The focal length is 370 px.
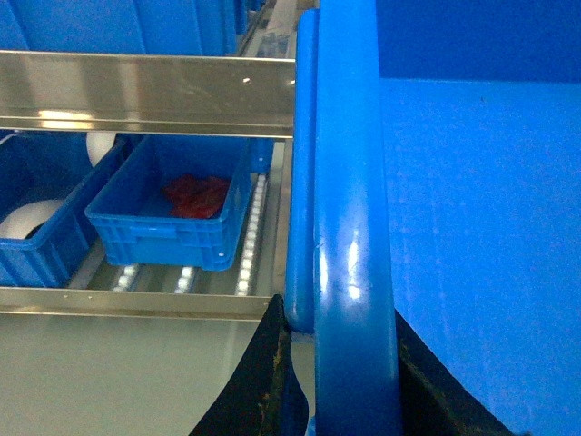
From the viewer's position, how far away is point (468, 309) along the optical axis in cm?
22.6

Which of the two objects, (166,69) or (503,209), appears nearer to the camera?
(503,209)

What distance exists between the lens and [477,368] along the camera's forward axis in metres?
0.213

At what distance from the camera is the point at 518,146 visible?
26.1 cm

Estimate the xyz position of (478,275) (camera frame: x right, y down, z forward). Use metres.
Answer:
(0.115, 0.031, 0.232)

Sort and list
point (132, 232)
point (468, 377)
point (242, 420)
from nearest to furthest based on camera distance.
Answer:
1. point (242, 420)
2. point (468, 377)
3. point (132, 232)

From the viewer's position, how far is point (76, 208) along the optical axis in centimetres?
84.1

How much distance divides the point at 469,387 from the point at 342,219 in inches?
6.97

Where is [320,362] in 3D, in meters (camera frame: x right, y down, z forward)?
(0.004, 0.025, 0.068)

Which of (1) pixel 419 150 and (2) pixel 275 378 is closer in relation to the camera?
(2) pixel 275 378

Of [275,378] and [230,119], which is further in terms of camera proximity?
[230,119]

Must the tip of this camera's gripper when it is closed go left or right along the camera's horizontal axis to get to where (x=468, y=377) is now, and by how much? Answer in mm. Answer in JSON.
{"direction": "right", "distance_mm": 89}

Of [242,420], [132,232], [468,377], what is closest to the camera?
[242,420]

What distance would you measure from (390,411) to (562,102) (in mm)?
312

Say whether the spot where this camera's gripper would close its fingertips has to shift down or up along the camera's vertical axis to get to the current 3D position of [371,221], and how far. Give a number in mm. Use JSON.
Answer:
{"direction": "up", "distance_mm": 24}

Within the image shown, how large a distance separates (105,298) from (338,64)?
0.881 m

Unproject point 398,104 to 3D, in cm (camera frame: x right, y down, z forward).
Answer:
(7.6, -9.5, 28.0)

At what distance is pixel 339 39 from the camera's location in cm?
9.4

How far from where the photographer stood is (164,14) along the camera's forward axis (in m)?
0.393

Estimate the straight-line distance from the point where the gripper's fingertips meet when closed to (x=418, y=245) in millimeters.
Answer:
161

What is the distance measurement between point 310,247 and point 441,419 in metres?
0.040

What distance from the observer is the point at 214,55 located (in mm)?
430

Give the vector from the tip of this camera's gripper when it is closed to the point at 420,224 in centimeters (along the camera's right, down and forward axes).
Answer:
(7.4, -2.5, 14.9)

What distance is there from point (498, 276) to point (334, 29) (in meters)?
0.199

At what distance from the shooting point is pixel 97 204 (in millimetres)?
836

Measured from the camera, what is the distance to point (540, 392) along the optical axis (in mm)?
209

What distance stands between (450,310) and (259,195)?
856 millimetres
